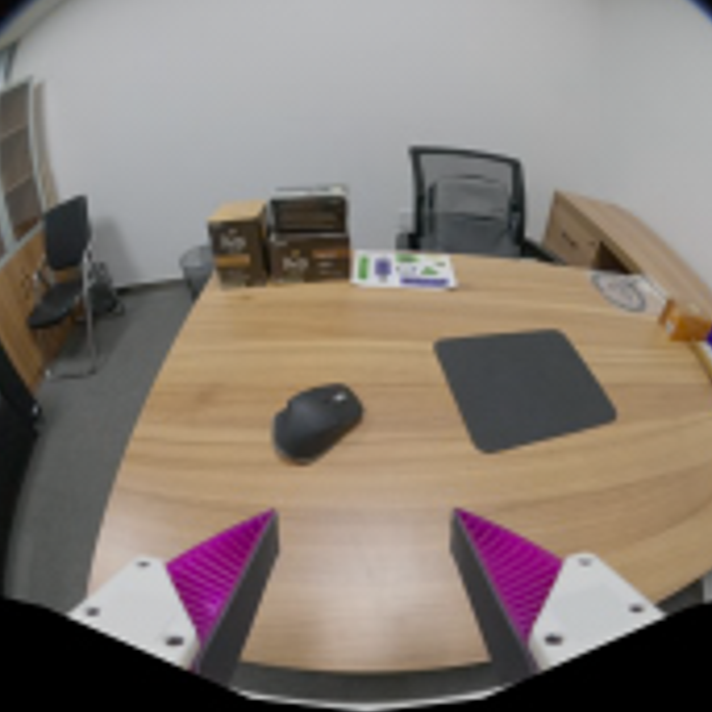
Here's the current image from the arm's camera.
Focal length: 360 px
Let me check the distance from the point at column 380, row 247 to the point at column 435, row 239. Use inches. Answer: 35.5in
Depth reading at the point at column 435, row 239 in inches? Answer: 42.2in
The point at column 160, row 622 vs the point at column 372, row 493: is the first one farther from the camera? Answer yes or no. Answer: No
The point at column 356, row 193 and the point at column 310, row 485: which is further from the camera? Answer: The point at column 356, row 193
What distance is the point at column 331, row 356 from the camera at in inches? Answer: 21.1in
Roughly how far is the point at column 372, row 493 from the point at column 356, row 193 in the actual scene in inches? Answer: 65.9in
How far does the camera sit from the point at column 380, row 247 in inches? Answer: 76.2in
